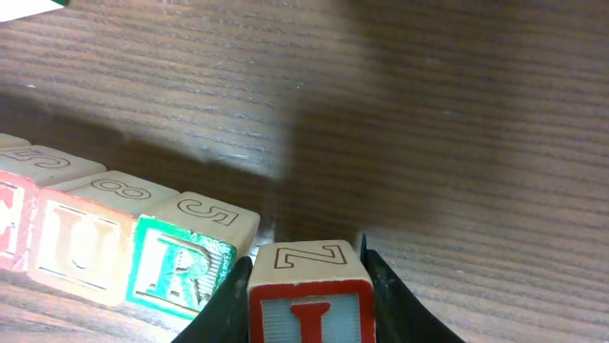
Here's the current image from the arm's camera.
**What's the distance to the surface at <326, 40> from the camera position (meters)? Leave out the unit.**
0.104

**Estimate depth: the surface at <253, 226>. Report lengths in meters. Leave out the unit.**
0.104

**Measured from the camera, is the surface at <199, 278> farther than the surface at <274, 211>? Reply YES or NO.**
NO

